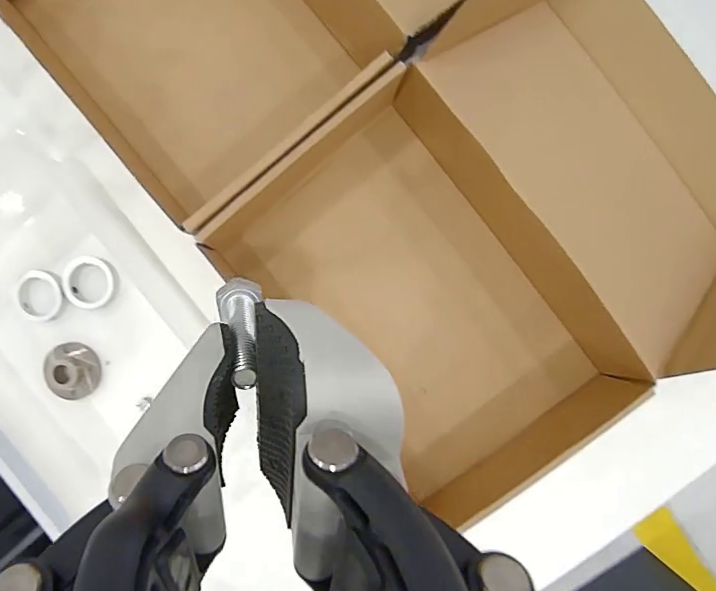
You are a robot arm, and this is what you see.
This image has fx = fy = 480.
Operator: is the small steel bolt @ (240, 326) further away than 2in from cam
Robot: Yes.
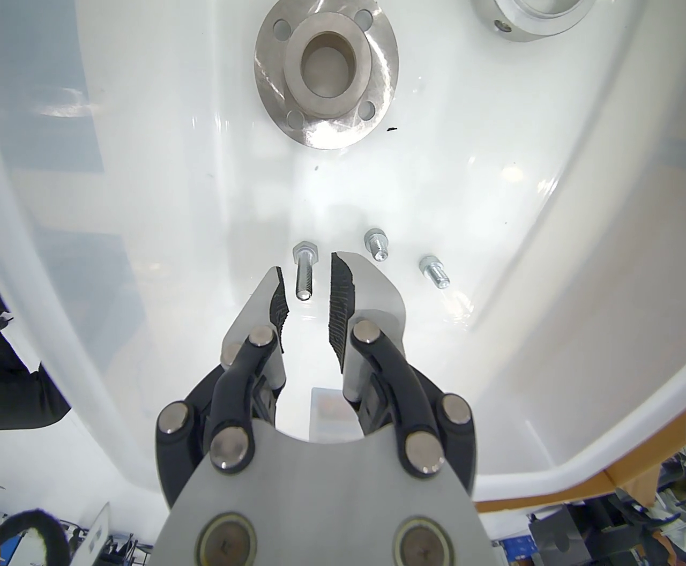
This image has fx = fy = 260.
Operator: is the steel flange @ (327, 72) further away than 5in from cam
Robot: No.
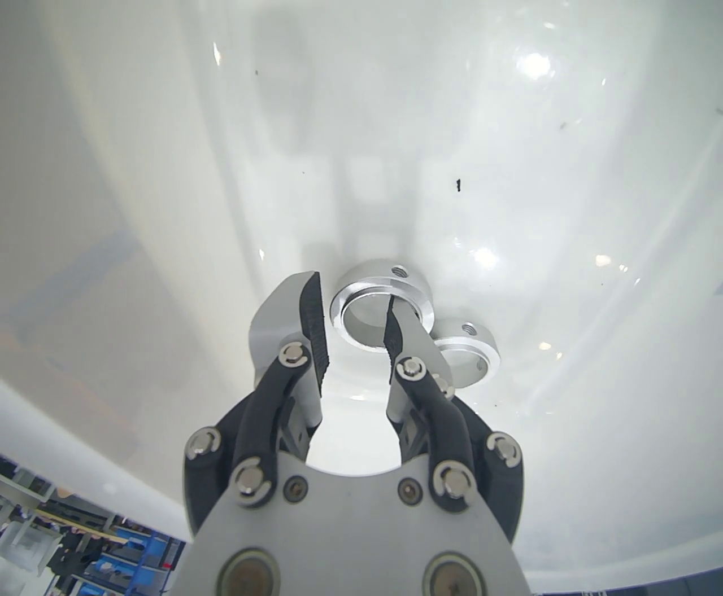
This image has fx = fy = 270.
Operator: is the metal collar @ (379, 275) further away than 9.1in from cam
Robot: No.
